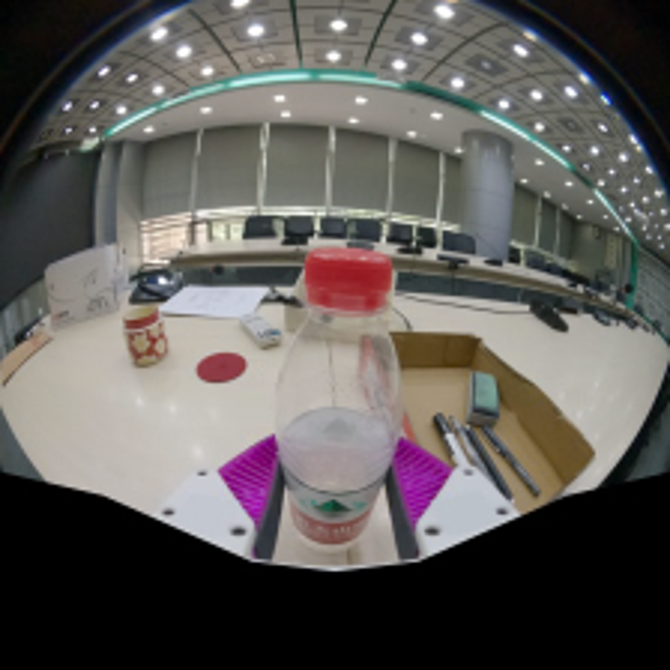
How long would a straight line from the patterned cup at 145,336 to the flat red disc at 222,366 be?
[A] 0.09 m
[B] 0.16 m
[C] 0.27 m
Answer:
B
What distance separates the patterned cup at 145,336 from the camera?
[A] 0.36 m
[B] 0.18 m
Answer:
A
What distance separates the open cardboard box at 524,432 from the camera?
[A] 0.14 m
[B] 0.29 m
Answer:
B
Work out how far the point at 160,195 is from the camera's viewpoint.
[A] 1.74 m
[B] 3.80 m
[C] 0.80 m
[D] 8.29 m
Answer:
B
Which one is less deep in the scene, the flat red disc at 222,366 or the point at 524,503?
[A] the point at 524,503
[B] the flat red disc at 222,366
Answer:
A
